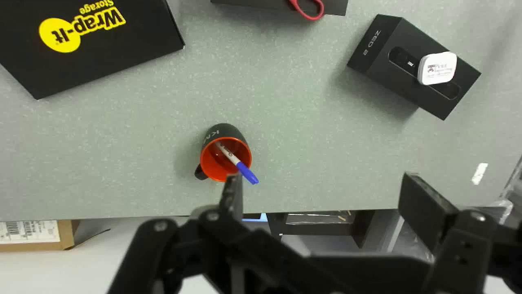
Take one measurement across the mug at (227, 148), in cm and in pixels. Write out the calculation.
True size ≈ 10.4 cm
Endpoints: (219, 181), (233, 126)
Size in the image = √((233 − 219)² + (181 − 126)²) = 57 px
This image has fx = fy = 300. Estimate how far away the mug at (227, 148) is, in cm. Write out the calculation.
Distance from the camera = focal length × true size ÷ size in the image = 300 × 10.4 ÷ 57 = 54.7 cm
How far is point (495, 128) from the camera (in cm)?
69.0
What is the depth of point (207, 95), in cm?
54.5
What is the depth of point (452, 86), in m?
0.534
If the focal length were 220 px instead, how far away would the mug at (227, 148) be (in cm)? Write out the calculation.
Distance from the camera = focal length × true size ÷ size in the image = 220 × 10.4 ÷ 57 = 40.1 cm
